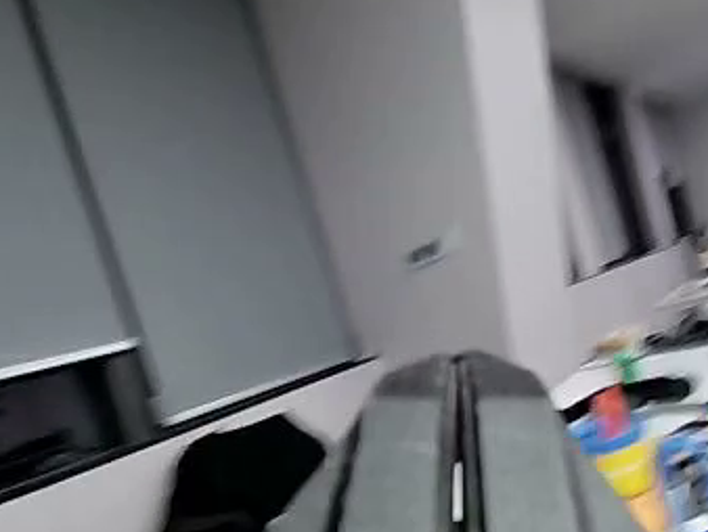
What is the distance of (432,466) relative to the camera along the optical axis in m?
0.068

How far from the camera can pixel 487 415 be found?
7.4cm

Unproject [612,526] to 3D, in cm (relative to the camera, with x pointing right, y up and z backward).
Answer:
(2.6, -2.7, -6.0)

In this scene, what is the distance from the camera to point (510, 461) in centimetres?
6.7

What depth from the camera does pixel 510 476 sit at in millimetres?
65

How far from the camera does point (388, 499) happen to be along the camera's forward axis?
65 millimetres

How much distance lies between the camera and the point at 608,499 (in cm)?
6.3

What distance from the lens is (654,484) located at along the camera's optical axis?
50.5cm

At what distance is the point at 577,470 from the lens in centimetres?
6.6

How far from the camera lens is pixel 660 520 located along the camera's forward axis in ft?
1.641
